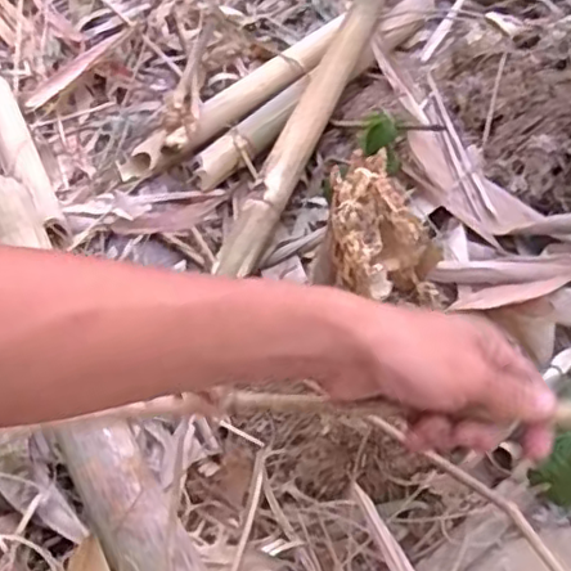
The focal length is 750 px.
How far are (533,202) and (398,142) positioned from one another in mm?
156

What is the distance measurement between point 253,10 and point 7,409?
841 millimetres

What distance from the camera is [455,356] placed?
393mm

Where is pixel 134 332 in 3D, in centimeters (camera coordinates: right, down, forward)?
(-6.9, 2.1, 34.8)

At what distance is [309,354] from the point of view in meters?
0.388

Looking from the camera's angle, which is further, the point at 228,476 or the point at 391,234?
the point at 228,476

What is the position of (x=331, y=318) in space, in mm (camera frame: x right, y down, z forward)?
(23, 16, 381)

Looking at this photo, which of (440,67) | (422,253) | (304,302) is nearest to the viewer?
(304,302)

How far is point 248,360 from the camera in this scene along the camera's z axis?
38.3 centimetres

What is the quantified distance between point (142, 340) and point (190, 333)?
0.077ft

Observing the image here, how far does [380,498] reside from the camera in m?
0.634

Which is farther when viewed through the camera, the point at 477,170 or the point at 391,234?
the point at 477,170

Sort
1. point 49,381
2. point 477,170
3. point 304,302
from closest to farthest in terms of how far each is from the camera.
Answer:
1. point 49,381
2. point 304,302
3. point 477,170

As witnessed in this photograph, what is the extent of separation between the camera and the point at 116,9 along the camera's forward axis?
984mm

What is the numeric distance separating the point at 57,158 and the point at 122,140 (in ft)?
0.252

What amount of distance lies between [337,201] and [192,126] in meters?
0.372

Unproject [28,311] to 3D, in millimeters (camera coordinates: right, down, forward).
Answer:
(-108, 11, 319)

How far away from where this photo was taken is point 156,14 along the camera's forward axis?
958 mm

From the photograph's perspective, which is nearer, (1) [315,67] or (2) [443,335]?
(2) [443,335]

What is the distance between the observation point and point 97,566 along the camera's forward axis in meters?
0.533

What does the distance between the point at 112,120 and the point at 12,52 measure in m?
0.159

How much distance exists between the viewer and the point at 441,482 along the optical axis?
0.617 metres

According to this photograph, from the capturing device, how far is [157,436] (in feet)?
2.124
